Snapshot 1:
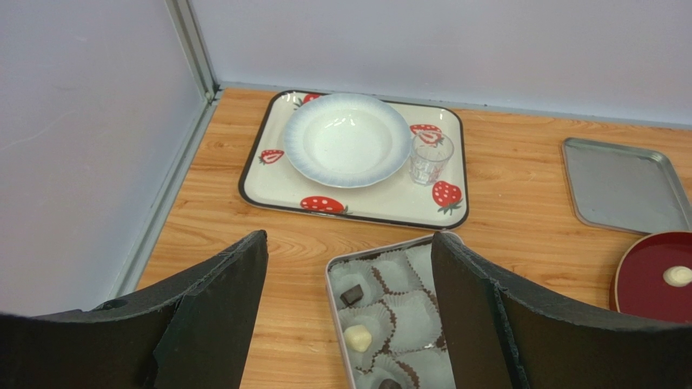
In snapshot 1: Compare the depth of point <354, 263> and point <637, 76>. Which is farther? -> point <637, 76>
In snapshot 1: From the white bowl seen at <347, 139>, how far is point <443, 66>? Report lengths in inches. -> 9.1
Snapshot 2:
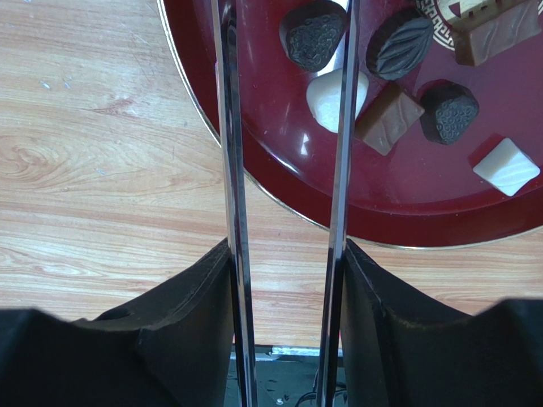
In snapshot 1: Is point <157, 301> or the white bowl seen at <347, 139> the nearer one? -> point <157, 301>
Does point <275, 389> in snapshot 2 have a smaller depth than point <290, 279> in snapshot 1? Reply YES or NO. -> YES
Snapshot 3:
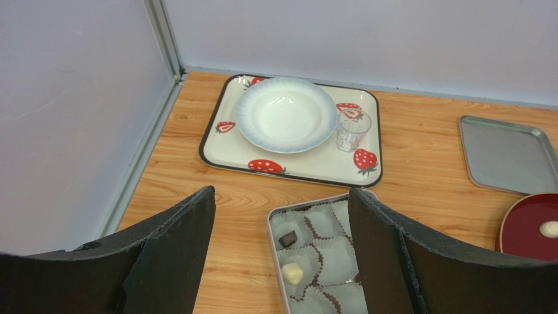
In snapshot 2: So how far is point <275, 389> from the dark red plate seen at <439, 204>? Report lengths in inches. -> 9.4
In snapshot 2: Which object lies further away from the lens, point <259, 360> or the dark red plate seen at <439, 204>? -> point <259, 360>
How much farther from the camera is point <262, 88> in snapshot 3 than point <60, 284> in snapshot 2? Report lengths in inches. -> 13.5
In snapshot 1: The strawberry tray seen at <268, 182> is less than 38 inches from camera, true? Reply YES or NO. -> YES
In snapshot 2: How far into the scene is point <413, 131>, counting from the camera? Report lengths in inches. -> 8.4
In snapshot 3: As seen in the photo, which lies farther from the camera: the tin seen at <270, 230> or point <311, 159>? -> point <311, 159>
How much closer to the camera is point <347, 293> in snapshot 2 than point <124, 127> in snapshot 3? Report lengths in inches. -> 17.9
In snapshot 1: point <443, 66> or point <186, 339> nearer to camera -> point <186, 339>
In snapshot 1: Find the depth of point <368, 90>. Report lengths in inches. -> 27.7
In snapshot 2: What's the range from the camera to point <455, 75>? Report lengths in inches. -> 7.7
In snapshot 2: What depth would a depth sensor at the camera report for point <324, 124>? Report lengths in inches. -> 7.5
